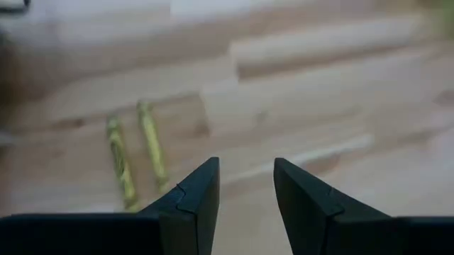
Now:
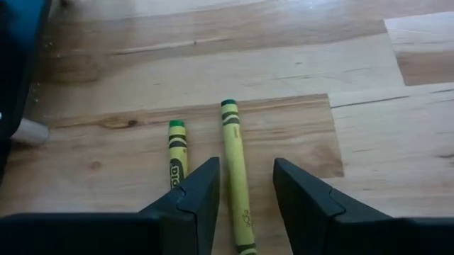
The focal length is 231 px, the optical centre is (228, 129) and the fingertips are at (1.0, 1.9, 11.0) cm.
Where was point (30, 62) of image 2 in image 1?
out of view
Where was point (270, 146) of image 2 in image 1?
[169, 124]
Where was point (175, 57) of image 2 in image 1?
[99, 76]
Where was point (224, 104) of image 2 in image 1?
[138, 103]
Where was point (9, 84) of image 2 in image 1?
out of view
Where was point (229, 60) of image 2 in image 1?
[137, 75]
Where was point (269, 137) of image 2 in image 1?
[168, 119]
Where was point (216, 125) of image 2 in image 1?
[135, 116]
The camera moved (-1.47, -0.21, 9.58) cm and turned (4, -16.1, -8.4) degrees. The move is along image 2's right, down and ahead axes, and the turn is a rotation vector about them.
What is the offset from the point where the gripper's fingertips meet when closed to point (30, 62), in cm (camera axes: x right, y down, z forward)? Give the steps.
Same point in image 1: out of view, so can't triangulate
Depth by eye ≈ 12.2 cm
Right of the camera ≈ -10.7 cm
Down from the camera ≈ -3.6 cm
From the fingertips = (right, down, depth) - fingertips = (-10.7, -3.6, 12.2) - (1.0, 1.9, 11.0) = (-11.7, -5.5, 1.2) cm
Would closing now pinch that exact spot? no
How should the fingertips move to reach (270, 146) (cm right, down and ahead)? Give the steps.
Same point in image 1: (169, 124)
Lens distortion: small
With the camera's turn undone = (169, 124) rotated by (-4, 16.1, 8.4) degrees = (235, 136)
Disparity in x = 235 - 270 = -35 px
Pixels from centre = 235 - 228 = 7 px
Depth = (focal length * move right - pixels from centre * move ahead) / disparity = (231 * (-1.47) - 7 * 9.58) / (-35) = (-339.57 - 67.06) / (-35) = -406.63 / (-35) = 11.6 cm
Right of the camera = (x - centre x) * depth / focal length = (270 - 228) * 11.6 / 231 = 2.1 cm
Down from the camera = (y - centre y) * depth / focal length = (146 - 129) * 11.6 / 231 = 0.9 cm
From the fingertips = (right, down, depth) - fingertips = (2.1, 0.9, 11.6) - (1.0, 1.9, 11.0) = (1.1, -1.0, 0.6) cm
Would closing now pinch that exact spot? maybe
